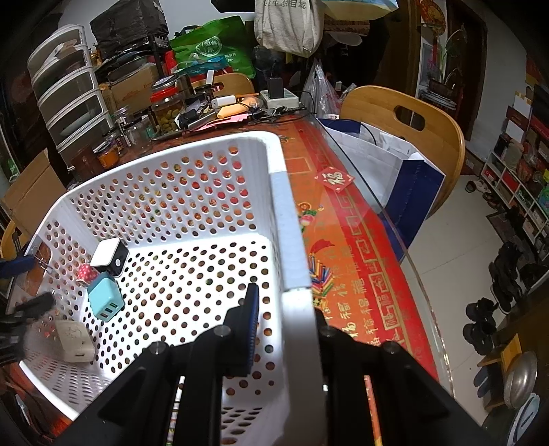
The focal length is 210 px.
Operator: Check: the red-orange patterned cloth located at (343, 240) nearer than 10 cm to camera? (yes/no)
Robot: no
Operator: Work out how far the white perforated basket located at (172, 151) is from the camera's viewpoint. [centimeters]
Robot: 16.8
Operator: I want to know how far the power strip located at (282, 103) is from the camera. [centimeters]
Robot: 53.1
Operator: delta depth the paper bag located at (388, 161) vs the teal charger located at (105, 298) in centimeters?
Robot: 20.7
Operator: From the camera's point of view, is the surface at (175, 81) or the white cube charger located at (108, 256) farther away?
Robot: surface at (175, 81)
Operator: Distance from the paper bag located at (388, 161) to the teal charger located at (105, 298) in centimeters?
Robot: 53.6
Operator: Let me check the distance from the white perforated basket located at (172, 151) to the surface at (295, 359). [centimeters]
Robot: 18.8
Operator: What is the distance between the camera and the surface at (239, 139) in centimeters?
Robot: 16.3
